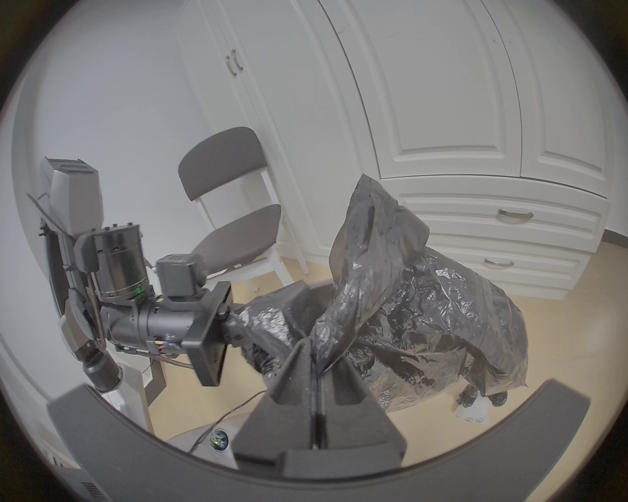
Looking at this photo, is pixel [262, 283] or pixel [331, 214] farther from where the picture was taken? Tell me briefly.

Pixel [262, 283] is farther.

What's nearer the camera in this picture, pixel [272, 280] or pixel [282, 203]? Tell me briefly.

Pixel [282, 203] is the nearer one.

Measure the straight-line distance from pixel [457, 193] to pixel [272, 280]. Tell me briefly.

Somewhere around 965 mm.

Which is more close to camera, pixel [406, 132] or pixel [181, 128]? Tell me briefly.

Closer: pixel [406, 132]

